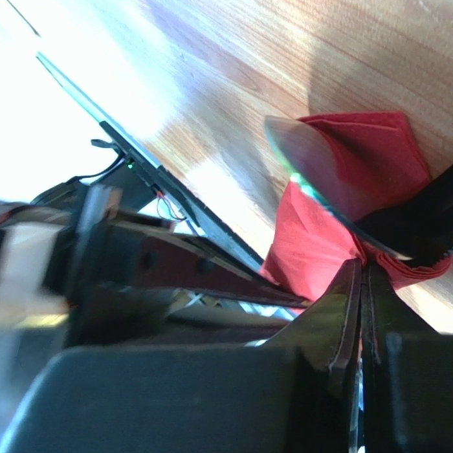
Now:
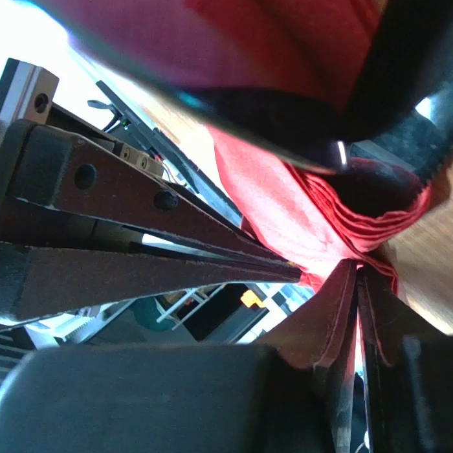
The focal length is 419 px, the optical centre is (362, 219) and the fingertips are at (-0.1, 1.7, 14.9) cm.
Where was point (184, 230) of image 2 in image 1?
[219, 286]
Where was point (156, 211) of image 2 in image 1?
[196, 275]
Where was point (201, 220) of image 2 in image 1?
[232, 277]
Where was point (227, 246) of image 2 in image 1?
[254, 295]
